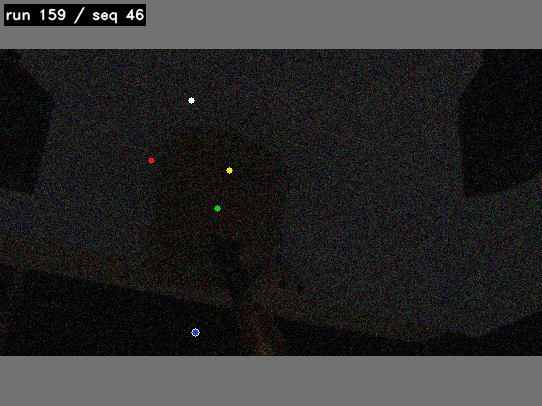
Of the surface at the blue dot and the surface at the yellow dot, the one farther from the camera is the surface at the blue dot.
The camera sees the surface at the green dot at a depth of two hundred thirty-four millimetres.
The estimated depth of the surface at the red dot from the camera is two hundred eighty-eight millimetres.
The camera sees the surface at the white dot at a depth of two hundred fifty-one millimetres.
